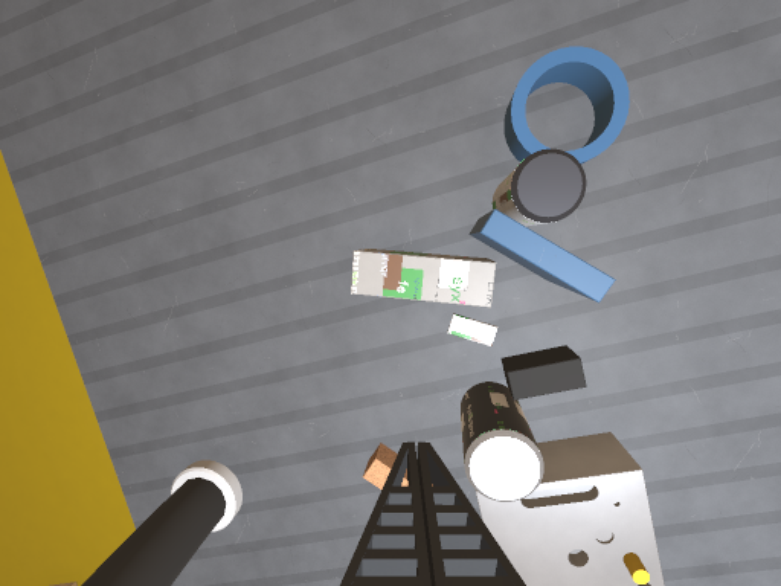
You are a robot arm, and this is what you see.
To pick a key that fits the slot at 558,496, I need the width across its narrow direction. Roughly 1.7 centimetres
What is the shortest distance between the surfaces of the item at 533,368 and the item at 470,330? Roughly 1.9 centimetres
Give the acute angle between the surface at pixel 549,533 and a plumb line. Roughly 90°
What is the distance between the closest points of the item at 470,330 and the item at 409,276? Roughly 2.3 centimetres
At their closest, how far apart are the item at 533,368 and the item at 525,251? Roughly 7.4 centimetres
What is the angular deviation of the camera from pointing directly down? Roughly 11°
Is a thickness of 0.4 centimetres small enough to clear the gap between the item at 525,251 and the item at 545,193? Yep
